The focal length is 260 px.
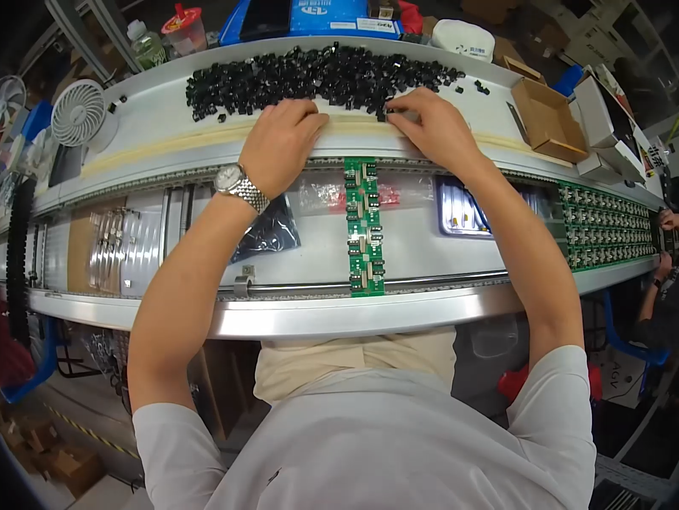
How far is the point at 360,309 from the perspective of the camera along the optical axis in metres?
0.309

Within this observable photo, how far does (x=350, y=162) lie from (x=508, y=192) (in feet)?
0.690

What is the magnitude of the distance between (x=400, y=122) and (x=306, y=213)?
21.0 centimetres

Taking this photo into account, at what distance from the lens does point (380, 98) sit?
328 mm

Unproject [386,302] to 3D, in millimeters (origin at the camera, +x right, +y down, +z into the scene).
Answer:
(57, 58, 314)

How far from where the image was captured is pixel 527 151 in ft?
1.159

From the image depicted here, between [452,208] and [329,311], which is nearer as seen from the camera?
[329,311]

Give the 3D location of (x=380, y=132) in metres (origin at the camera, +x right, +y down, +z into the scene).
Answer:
(0.057, -0.174, 0.339)

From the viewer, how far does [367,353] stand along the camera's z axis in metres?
0.471

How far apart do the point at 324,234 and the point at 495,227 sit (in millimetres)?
264

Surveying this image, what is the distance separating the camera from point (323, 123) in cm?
30.2

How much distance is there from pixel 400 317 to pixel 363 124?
265 mm

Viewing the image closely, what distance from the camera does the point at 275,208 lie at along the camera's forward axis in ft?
1.374

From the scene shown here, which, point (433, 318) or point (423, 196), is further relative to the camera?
point (423, 196)

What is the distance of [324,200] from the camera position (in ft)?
1.368

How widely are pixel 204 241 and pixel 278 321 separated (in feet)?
0.416

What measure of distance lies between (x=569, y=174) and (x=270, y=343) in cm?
70.6

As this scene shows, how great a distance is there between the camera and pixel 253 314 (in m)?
0.300

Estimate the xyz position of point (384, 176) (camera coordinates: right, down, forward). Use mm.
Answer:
(76, -133, 425)

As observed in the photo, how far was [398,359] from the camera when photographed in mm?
478
